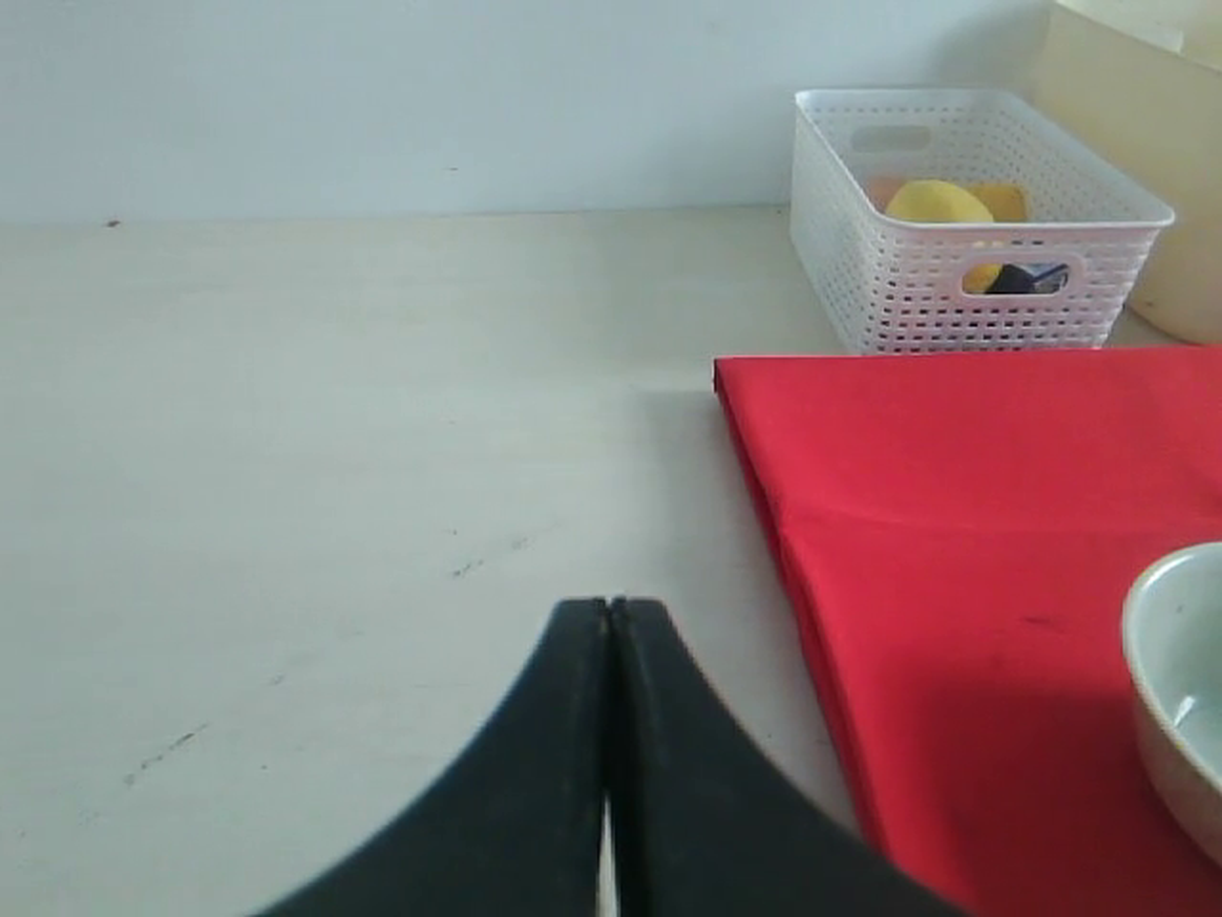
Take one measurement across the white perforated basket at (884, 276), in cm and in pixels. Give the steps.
Actual size ≈ 22.4 cm
Edges: (791, 221), (1169, 221)
Size in the image = 1169 − 791 = 378 px
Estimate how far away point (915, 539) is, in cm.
36.8
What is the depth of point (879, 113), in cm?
62.6
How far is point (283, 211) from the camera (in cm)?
65.2
